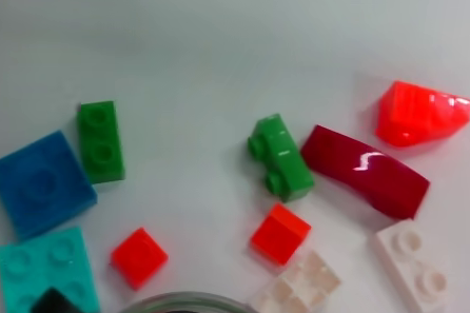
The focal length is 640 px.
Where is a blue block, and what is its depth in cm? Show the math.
Position in the image: (41, 184)
Edges: (4, 204), (80, 167)
Span in the image = sqrt((80 - 4)^2 + (204 - 167)^2) = 85 px
Physical span ≈ 3.1 cm
Distance from the camera = focal length * physical span / span in the image = 640 * 3.1 / 85 = 23.3 cm
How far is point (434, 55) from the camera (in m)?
0.28
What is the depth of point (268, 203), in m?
0.25
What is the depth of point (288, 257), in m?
0.23
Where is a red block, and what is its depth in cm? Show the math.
Position in the image: (282, 231)
Edges: (264, 256), (294, 214)
Span in the image = sqrt((294 - 264)^2 + (256 - 214)^2) = 52 px
Physical span ≈ 1.9 cm
Distance from the camera = focal length * physical span / span in the image = 640 * 1.9 / 52 = 23.4 cm
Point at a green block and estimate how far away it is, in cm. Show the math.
Position in the image: (271, 144)
Edges: (258, 121), (297, 197)
Span in the image = sqrt((297 - 258)^2 + (197 - 121)^2) = 85 px
Physical span ≈ 3.2 cm
Distance from the camera = focal length * physical span / span in the image = 640 * 3.2 / 85 = 24.1 cm
